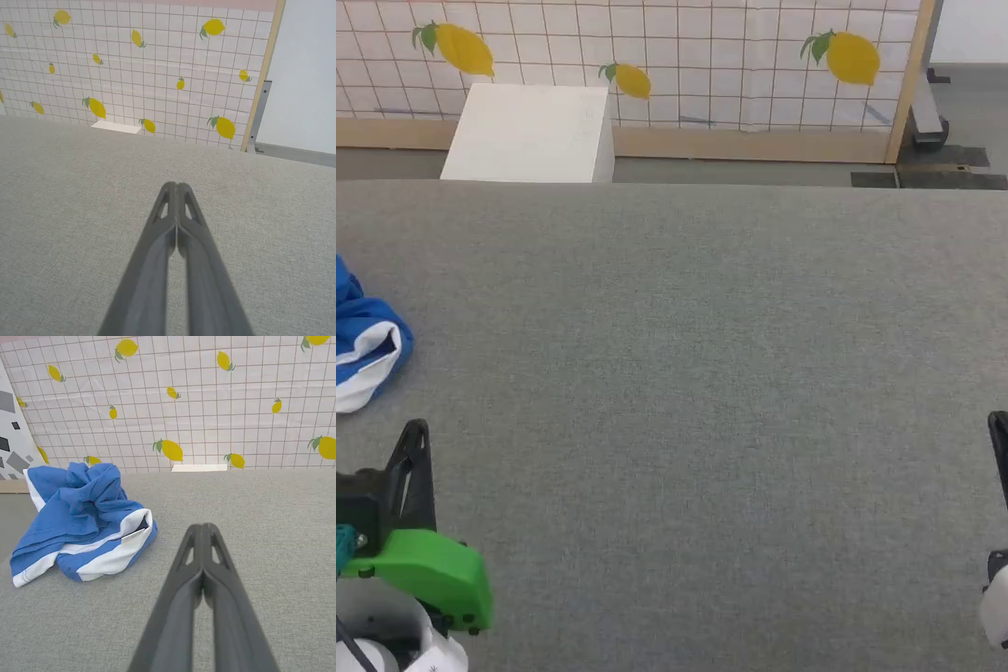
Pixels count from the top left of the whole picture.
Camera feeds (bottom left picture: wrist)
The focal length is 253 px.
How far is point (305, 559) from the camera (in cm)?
28.4
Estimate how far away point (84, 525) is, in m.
0.316
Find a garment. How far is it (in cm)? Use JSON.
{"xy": [84, 525], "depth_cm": 31.5}
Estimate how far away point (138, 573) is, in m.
0.294
